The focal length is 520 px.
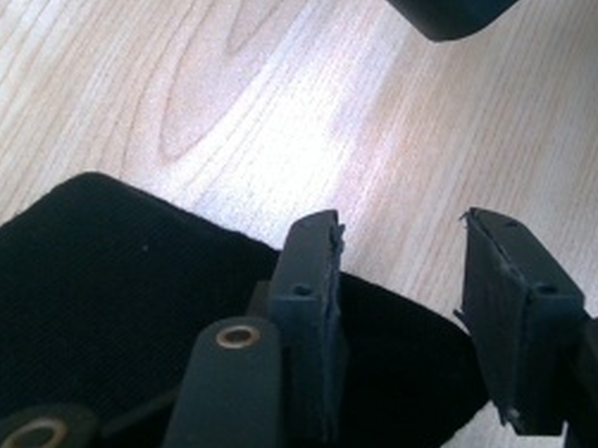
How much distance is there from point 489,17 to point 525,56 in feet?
0.303

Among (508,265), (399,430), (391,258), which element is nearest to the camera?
(508,265)

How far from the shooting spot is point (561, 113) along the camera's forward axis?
15.4cm

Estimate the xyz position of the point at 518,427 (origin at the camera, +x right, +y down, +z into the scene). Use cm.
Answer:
(3.5, 3.2, 7.8)

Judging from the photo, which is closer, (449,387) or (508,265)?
(508,265)

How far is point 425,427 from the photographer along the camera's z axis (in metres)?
0.112

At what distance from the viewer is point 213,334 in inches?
2.82

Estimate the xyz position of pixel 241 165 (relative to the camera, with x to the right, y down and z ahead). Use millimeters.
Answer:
(-16, -17, 151)

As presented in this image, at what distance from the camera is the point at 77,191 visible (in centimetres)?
14.5

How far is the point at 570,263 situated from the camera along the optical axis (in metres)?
0.143

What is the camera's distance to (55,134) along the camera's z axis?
0.154m

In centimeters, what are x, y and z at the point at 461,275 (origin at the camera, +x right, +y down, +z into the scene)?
(4.6, 1.5, 14.2)

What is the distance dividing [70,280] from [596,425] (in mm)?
119

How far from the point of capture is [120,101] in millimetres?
156

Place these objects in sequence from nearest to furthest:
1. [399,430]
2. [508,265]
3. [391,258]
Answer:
[508,265] → [399,430] → [391,258]

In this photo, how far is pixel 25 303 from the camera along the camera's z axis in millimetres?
135

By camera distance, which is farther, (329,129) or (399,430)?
(329,129)

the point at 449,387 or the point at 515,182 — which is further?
the point at 515,182

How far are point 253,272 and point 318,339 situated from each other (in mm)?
48

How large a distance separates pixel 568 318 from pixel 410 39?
0.381 feet

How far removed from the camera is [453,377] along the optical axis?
0.110 meters

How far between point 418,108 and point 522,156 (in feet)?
0.115

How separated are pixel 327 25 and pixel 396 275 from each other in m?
0.082
